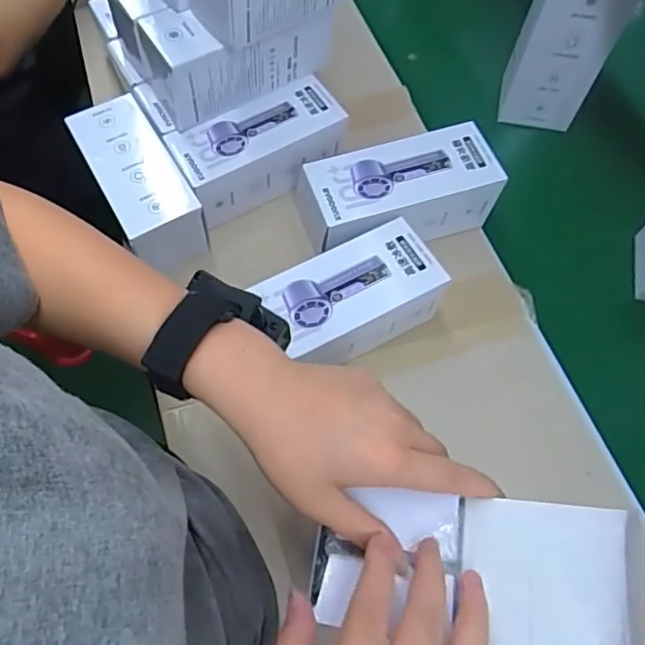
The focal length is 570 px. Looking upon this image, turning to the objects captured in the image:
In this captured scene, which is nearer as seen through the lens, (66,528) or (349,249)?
(66,528)

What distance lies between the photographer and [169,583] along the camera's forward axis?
18.8 centimetres

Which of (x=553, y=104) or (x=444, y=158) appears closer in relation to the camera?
(x=444, y=158)

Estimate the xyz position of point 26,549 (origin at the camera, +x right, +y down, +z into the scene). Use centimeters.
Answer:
(-8.2, 6.3, 14.9)

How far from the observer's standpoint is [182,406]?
478 mm

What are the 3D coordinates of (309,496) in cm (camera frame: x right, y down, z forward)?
(-0.7, 8.2, 27.0)

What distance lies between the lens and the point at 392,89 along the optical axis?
24.49 inches

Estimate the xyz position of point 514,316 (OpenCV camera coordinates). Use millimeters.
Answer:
(164, -6, 520)

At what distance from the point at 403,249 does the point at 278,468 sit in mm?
256

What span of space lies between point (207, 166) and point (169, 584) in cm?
39.6

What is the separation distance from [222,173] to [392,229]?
159 mm

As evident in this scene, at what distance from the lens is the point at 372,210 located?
49.3 centimetres

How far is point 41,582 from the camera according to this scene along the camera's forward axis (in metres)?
0.149

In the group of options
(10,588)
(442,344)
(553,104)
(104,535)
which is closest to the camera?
(10,588)

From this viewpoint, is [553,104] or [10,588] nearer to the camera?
[10,588]

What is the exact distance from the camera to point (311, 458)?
10.61 inches

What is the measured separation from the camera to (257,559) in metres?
0.387

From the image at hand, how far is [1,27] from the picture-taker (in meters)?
0.621

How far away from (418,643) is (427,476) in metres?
0.070

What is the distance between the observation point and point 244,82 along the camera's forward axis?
0.529 m

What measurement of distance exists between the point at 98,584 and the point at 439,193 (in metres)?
0.423

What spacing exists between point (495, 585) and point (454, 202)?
1.070 feet

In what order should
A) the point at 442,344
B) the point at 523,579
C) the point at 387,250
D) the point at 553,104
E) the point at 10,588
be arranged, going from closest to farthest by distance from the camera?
the point at 10,588
the point at 523,579
the point at 387,250
the point at 442,344
the point at 553,104
